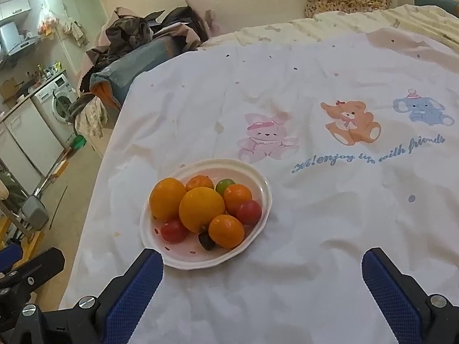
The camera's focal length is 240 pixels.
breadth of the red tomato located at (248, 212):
3.2 centimetres
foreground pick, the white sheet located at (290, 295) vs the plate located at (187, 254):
the white sheet
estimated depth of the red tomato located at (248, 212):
29.9 centimetres
